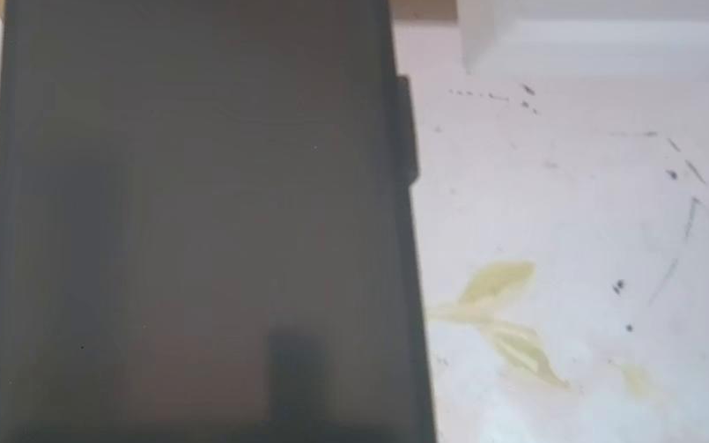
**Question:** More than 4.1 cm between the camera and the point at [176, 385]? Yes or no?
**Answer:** yes

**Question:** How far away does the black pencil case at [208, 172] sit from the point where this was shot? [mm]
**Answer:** roughly 92 mm

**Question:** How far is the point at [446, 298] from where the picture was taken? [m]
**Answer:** roughly 0.223 m

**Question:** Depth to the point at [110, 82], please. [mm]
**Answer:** roughly 91 mm

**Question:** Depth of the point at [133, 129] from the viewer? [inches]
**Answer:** roughly 3.6 in

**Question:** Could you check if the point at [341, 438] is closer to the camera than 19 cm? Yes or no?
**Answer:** yes

